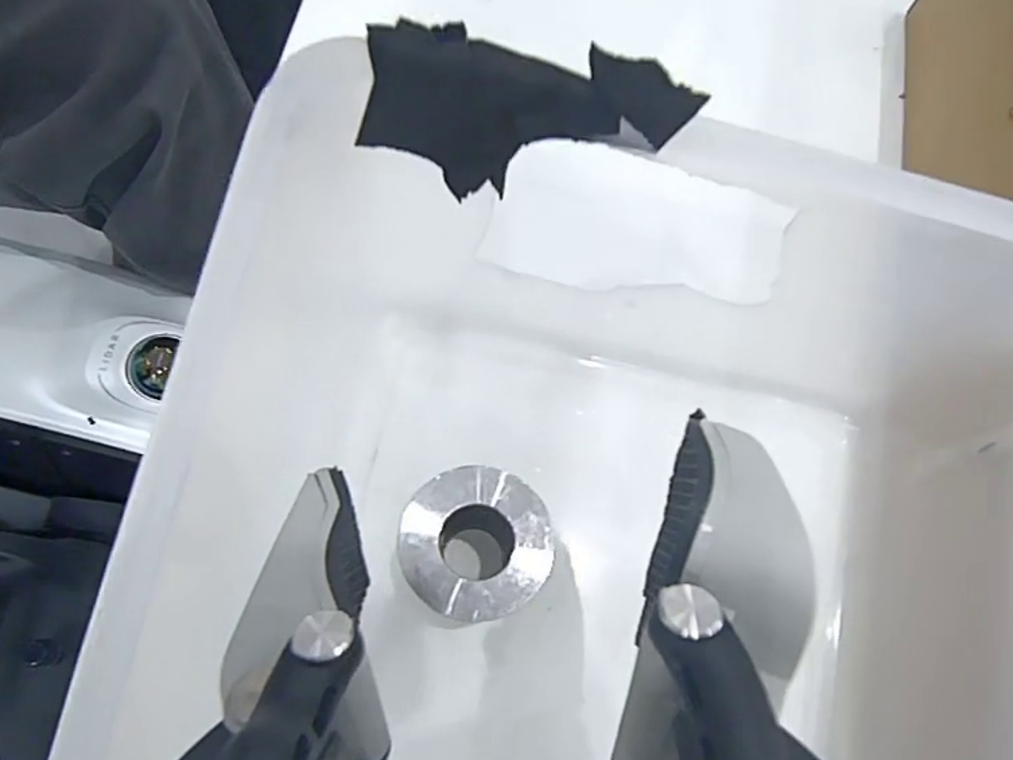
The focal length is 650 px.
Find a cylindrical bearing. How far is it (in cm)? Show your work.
Pixel: (476, 543)
Edge pixels: (436, 477), (515, 608)
Apparent size = √((515 - 436)² + (608 - 477)²) = 153 px
Real size ≈ 3.7 cm
Distance = focal length × real size / apparent size = 650 × 3.7 / 153 = 15.7 cm
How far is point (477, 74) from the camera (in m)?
0.126
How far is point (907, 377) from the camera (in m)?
0.198
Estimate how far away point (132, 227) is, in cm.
42.5
